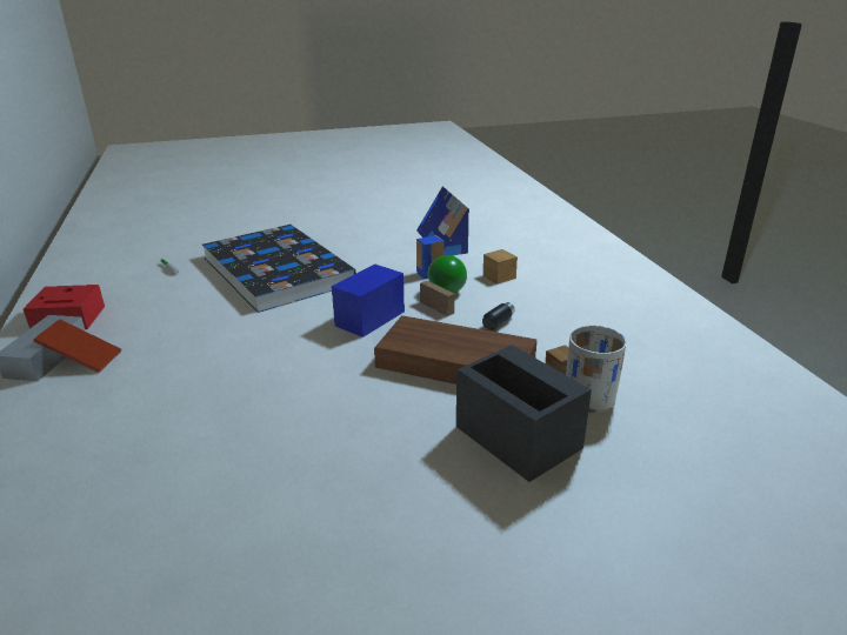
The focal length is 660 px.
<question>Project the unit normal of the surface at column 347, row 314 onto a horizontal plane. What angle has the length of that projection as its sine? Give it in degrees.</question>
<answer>90 degrees.</answer>
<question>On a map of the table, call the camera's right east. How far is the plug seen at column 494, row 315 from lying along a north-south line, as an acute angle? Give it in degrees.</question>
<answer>40 degrees.</answer>
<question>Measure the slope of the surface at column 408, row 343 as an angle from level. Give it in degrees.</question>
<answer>0 degrees.</answer>
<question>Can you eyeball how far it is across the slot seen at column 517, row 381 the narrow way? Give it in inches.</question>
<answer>1.5 inches.</answer>
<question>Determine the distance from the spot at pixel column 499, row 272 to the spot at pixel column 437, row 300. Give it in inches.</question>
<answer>4.9 inches.</answer>
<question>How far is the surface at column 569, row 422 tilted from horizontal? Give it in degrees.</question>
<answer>90 degrees.</answer>
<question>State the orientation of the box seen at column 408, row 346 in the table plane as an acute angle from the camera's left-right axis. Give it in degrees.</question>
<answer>21 degrees.</answer>
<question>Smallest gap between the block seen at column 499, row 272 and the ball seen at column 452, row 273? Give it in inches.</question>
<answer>1.9 inches.</answer>
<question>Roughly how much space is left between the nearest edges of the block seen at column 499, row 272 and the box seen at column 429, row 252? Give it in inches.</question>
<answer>2.4 inches.</answer>
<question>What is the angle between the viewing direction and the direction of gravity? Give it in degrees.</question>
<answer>61 degrees.</answer>
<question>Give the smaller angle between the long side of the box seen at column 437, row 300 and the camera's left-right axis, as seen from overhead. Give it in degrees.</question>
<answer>48 degrees.</answer>
